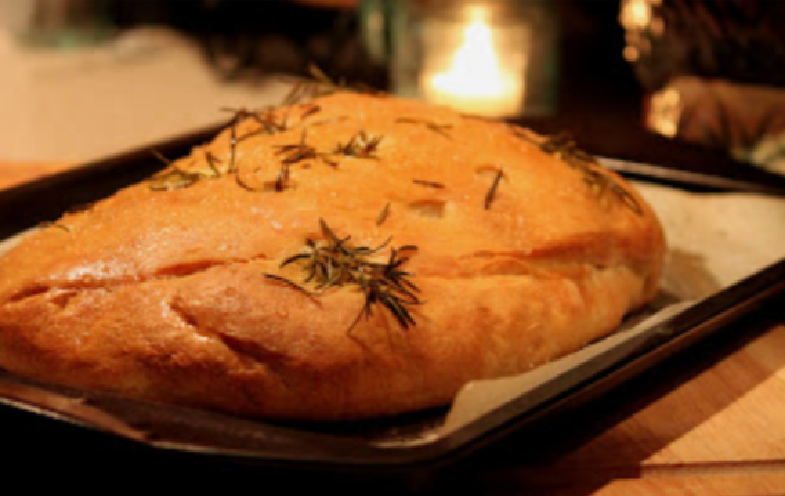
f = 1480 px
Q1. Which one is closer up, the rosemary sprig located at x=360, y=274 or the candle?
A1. The rosemary sprig

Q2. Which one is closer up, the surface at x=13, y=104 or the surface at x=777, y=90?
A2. The surface at x=777, y=90

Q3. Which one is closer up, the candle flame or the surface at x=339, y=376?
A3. The surface at x=339, y=376

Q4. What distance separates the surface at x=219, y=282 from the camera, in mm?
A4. 498 millimeters

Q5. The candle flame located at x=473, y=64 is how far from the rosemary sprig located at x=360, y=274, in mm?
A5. 309 millimeters

